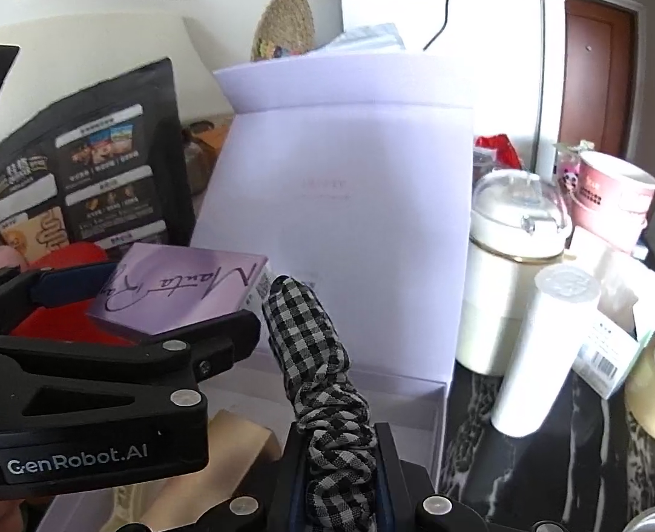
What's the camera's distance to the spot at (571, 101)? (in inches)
106 in

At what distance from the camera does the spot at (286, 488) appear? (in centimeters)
7 cm

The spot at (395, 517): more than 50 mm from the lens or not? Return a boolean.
true

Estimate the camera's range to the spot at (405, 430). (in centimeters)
25 cm

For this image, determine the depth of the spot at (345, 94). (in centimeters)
31 cm

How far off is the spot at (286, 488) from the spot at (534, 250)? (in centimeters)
22 cm

